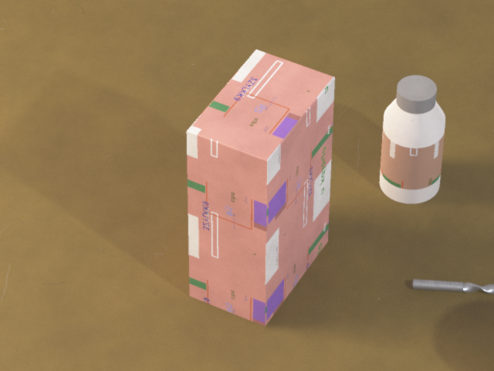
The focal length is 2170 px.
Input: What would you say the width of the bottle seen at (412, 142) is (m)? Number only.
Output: 0.05
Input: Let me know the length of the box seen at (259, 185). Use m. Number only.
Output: 0.20
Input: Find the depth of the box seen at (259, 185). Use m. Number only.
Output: 1.49
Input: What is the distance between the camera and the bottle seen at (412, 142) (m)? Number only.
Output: 1.64
